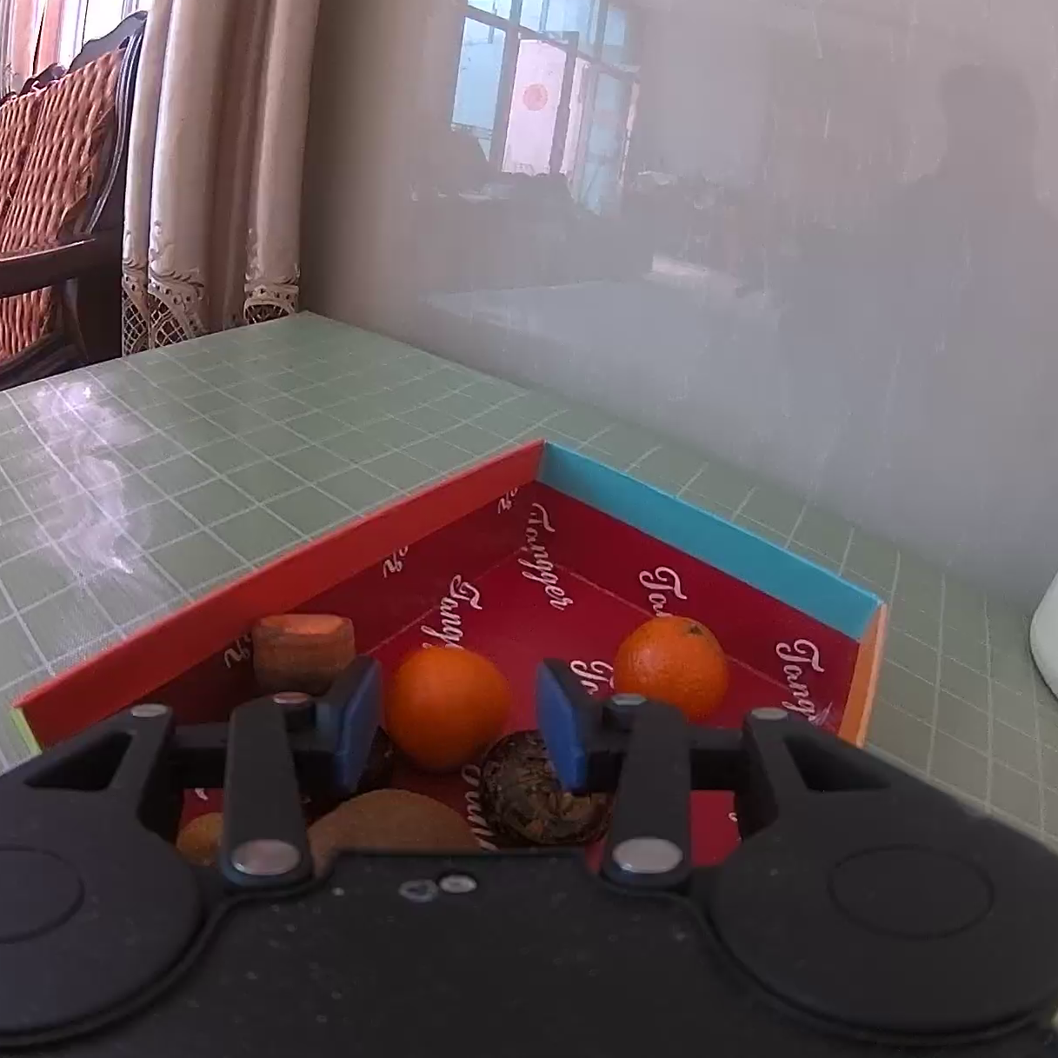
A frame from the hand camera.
**Right or left? Which way must the red fruit box @ (301, 572) be moved for it to appear horizontally centred in the photo?**
right

**So in this shot, is the dark round fruit @ (535, 789) right or left of the red fruit box @ (301, 572)?**
right

**Is the orange @ (446, 707) less than 0.064 m wide from edge to edge?**
yes

